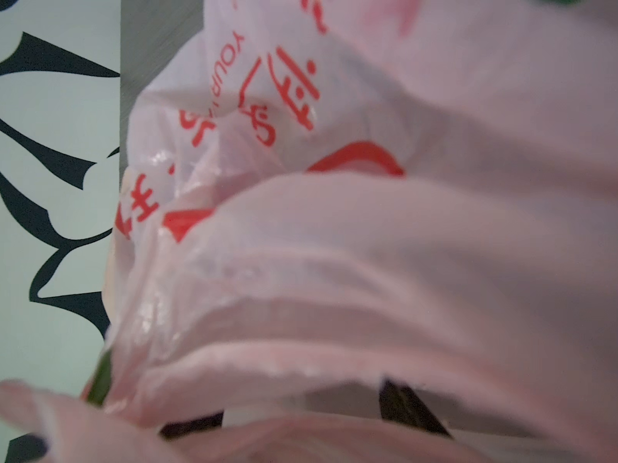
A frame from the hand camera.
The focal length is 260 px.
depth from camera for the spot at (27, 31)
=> 33.7 cm
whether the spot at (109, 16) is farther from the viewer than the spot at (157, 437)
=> yes
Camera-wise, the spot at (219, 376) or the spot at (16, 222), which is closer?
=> the spot at (219, 376)
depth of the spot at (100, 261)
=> 40.0 cm
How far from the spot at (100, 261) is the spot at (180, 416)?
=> 43.9 cm
